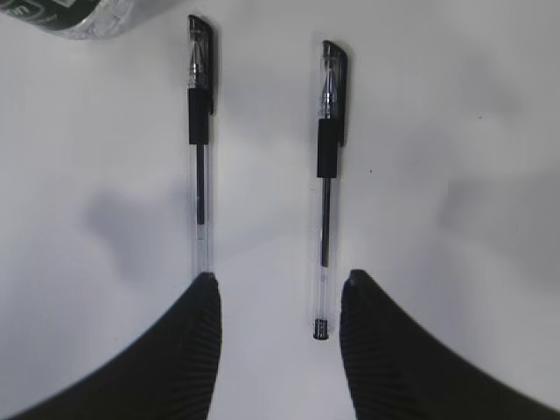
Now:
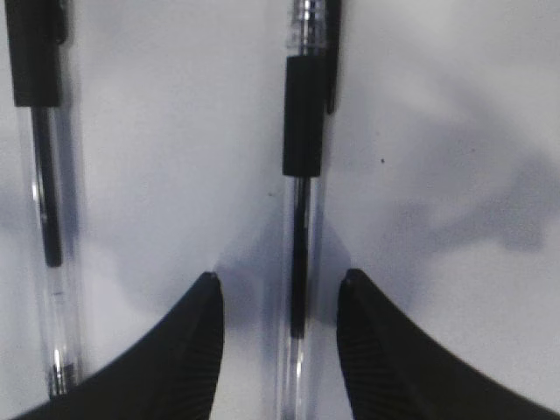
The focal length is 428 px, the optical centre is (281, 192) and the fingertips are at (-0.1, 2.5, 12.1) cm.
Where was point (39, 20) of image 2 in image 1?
[203, 103]
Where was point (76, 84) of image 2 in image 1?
[216, 134]
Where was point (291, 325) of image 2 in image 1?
[321, 258]
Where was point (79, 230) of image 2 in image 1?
[213, 207]
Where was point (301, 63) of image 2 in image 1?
[326, 122]
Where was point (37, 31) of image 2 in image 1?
[201, 109]
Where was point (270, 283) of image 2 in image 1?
[310, 236]
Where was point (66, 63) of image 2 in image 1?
[212, 124]
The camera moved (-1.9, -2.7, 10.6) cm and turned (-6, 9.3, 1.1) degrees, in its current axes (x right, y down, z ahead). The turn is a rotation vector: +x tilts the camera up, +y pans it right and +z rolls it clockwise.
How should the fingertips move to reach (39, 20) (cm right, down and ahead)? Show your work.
In image 1: (203, 103)
Lens distortion: small
Without the rotation = (203, 103) rotated by (6, -9.3, -1.1) degrees = (123, 52)
Parallax in x = 123 − 39 = 84 px
Pixels from centre = 123 − 281 = -158 px
Depth = (focal length × move right − pixels from centre × move ahead) ÷ parallax = (428 × (-1.9) − (-158) × 10.6) ÷ 84 = (-813.2 − (-1674.8)) ÷ 84 = 861.6 ÷ 84 = 10.3 cm
Right of the camera = (x − centre x) × depth ÷ focal length = (39 − 281) × 10.3 ÷ 428 = -5.8 cm
Down from the camera = (y − centre y) × depth ÷ focal length = (20 − 192) × 10.3 ÷ 428 = -4.1 cm
Offset = (right, down, depth) − fingertips = (-5.8, -4.1, 10.3) − (-0.1, 2.5, 12.1) = (-5.7, -6.6, -1.8) cm
If I closed now, would that point be between the fingertips? no
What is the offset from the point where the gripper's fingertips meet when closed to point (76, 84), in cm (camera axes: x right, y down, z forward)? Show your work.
In image 1: (216, 134)
Lens distortion: too large to triangulate
Depth ≈ 11.7 cm
Right of the camera = (x − centre x) × depth ÷ focal length = (76 − 281) × 11.7 ÷ 428 = -5.6 cm
Down from the camera = (y − centre y) × depth ÷ focal length = (84 − 192) × 11.7 ÷ 428 = -3.0 cm
Offset = (right, down, depth) − fingertips = (-5.6, -3.0, 11.7) − (-0.1, 2.5, 12.1) = (-5.5, -5.5, -0.4) cm
If I closed now, would that point be between the fingertips? no
